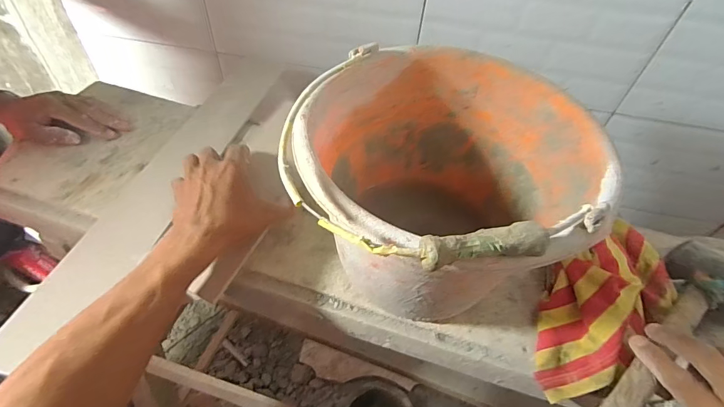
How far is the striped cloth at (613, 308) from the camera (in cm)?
41.9
